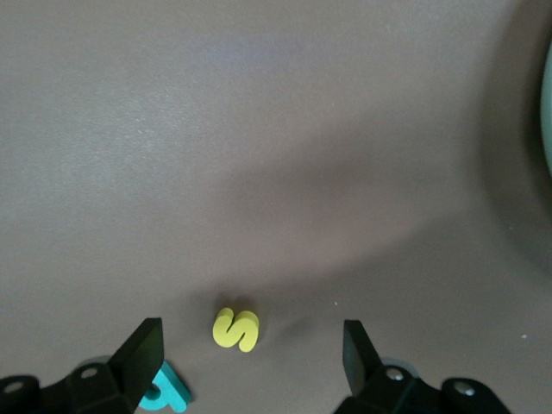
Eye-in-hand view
**Question:** Report the depth value at the spot at x=450, y=36.
**Answer:** The spot at x=450, y=36 is at a depth of 6.2 inches.

**Question:** Checking: how far is the spot at x=89, y=43 from the spot at x=298, y=388?
**Answer:** distance from the spot at x=89, y=43 to the spot at x=298, y=388 is roughly 8.4 inches

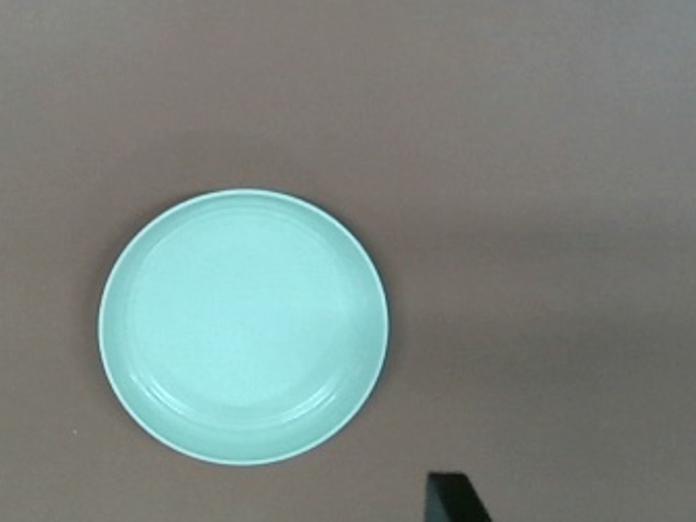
**Question:** Report the depth value at the spot at x=444, y=88.
**Answer:** The spot at x=444, y=88 is at a depth of 21.6 inches.

**Question:** Checking: how far is the spot at x=481, y=262 from the spot at x=421, y=491?
**Answer:** distance from the spot at x=481, y=262 to the spot at x=421, y=491 is roughly 7.2 inches

